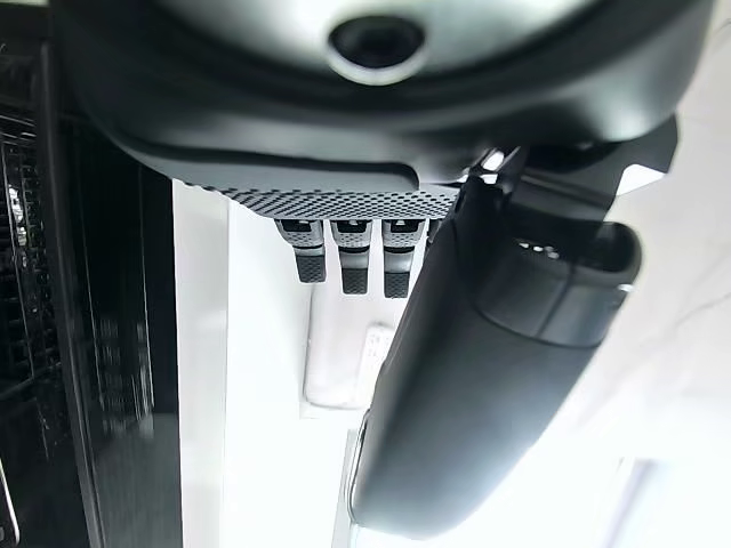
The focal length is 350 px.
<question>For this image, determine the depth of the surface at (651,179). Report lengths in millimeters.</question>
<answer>The camera is 54 mm from the surface at (651,179).</answer>
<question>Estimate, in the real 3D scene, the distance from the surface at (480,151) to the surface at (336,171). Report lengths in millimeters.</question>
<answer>Just about 25 mm.</answer>
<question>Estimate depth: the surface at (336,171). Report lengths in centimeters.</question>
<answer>Estimated at 6.3 cm.</answer>
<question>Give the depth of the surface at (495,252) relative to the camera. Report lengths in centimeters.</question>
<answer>About 5.2 cm.</answer>
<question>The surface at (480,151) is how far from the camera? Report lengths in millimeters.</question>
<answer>It's roughly 55 mm from the lens.</answer>
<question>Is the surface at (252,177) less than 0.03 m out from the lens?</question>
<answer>nope</answer>
